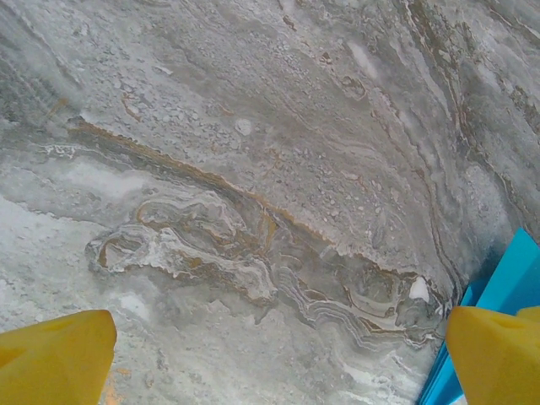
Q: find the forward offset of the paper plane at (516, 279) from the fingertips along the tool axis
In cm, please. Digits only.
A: 15.4
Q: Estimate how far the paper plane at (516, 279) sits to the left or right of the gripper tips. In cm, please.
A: 20.1 to the right
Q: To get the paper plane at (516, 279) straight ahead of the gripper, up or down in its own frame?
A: down
